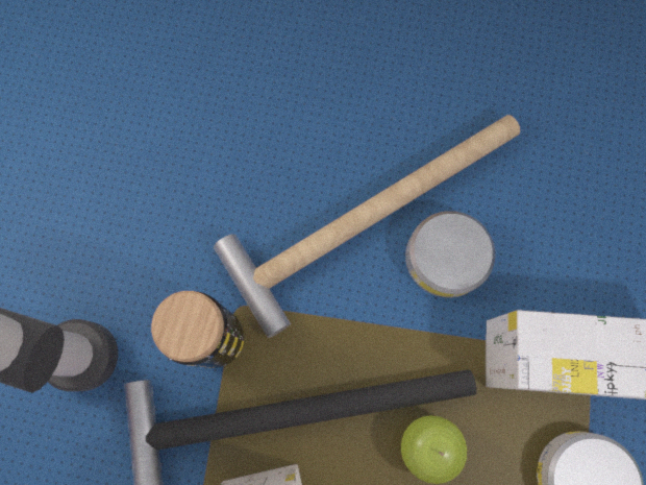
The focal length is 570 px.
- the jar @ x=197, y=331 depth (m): 0.45
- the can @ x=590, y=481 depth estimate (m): 0.53
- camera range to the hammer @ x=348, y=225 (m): 0.59
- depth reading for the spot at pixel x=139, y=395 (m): 0.54
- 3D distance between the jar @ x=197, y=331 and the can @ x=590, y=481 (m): 0.38
